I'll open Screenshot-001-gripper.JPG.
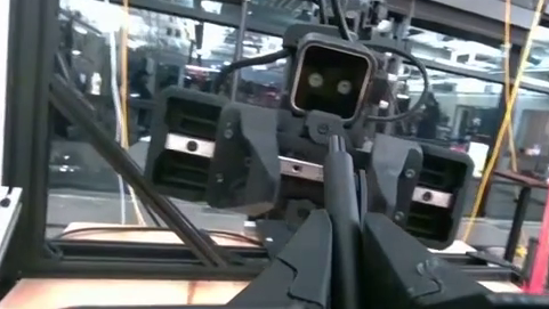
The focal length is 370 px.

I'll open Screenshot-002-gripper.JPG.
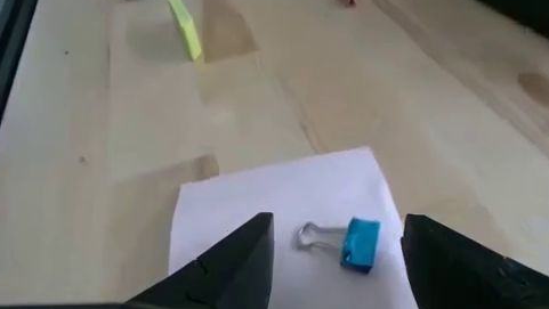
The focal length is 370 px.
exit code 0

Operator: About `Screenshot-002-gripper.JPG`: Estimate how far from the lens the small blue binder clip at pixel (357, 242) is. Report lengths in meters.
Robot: approx. 0.11 metres
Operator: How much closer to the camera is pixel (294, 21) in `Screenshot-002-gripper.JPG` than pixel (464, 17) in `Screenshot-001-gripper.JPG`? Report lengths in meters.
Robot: 3.00 metres
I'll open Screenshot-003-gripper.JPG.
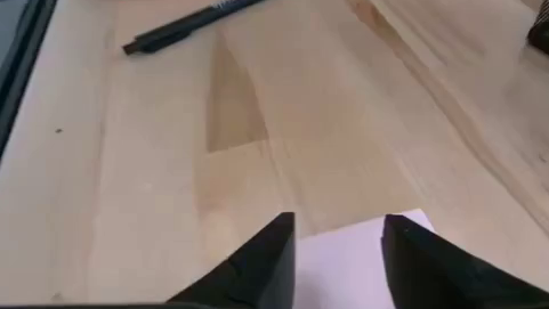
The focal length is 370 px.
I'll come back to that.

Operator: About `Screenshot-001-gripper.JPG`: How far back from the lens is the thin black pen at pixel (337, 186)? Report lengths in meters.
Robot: approx. 0.11 metres
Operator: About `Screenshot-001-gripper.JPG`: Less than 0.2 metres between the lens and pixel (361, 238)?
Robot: yes
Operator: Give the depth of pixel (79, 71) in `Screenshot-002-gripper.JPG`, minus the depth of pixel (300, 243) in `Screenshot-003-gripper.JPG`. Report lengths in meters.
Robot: 0.08 metres
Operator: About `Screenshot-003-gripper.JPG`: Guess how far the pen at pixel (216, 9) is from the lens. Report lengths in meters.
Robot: approx. 0.26 metres
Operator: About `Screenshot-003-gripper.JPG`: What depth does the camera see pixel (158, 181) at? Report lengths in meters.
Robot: approx. 0.17 metres
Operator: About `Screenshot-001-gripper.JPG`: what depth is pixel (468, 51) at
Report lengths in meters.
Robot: approx. 3.32 metres
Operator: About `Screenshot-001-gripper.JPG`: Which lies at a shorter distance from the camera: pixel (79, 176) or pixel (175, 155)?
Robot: pixel (175, 155)
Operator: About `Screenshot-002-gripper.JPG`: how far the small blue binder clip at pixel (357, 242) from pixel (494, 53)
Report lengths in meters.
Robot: approx. 0.14 metres
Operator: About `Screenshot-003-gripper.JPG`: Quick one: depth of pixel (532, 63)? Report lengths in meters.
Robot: approx. 0.19 metres
